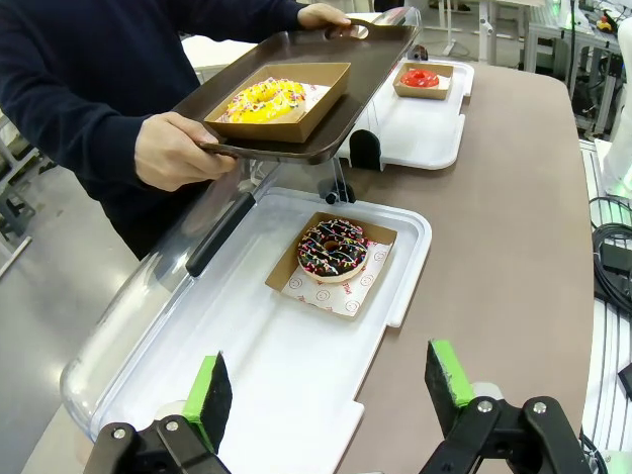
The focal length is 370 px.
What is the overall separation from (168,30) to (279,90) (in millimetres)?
371

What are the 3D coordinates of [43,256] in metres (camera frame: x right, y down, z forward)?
(-1.958, 0.129, 2.120)

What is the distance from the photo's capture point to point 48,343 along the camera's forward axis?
63.78 inches

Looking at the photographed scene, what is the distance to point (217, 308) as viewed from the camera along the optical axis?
48.8 centimetres

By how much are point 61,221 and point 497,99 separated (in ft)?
9.439

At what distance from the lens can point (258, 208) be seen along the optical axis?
1.965ft

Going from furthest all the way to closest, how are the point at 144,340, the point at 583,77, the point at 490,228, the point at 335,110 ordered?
the point at 583,77 > the point at 490,228 > the point at 335,110 > the point at 144,340

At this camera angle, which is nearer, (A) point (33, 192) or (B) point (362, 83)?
(B) point (362, 83)

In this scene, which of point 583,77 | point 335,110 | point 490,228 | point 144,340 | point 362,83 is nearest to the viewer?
point 144,340

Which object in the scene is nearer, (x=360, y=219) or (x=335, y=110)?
(x=335, y=110)

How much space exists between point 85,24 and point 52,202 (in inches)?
113.82

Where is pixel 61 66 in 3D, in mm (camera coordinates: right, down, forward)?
(-399, -270, 429)

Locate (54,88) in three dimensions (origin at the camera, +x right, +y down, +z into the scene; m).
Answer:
(-0.371, -0.213, 0.394)

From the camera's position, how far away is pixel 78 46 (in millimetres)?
434

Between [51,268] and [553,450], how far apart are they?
2.699 meters

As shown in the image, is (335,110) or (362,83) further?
(362,83)

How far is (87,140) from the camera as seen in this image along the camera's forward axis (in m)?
0.365

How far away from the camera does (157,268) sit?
0.319 m

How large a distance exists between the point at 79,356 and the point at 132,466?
266 mm

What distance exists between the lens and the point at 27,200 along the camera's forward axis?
275.4cm

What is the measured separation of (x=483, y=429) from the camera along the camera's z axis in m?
0.079

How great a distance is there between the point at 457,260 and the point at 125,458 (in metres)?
0.468

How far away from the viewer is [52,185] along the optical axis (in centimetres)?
281.0
